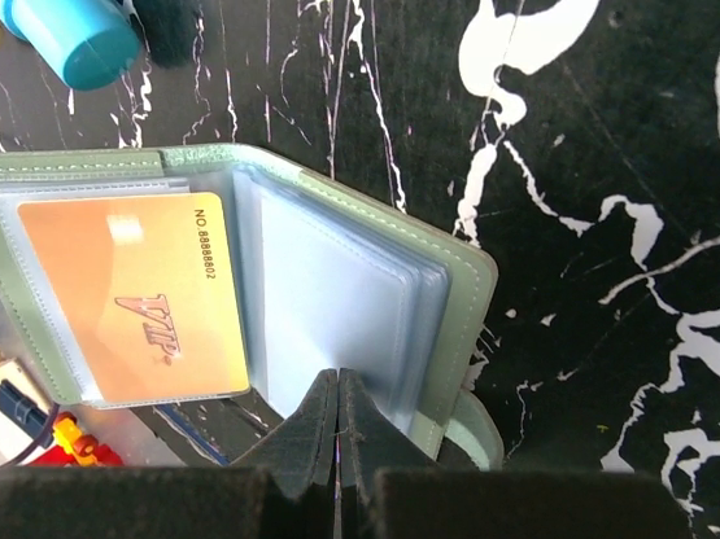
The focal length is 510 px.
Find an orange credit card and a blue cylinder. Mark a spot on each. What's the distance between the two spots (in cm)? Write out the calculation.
Orange credit card: pixel (138, 266), depth: about 15.2 cm
Blue cylinder: pixel (86, 39), depth: about 13.3 cm
Gap in the image plane: about 5.9 cm
Depth gap = 15.2 - 13.3 = 1.9 cm
Distance = sqrt(gap in the image plane^2 + depth gap^2) = sqrt(5.9^2 + 1.9^2) = 6.2 cm
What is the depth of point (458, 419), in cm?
13.8
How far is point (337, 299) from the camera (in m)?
0.136
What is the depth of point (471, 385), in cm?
13.4
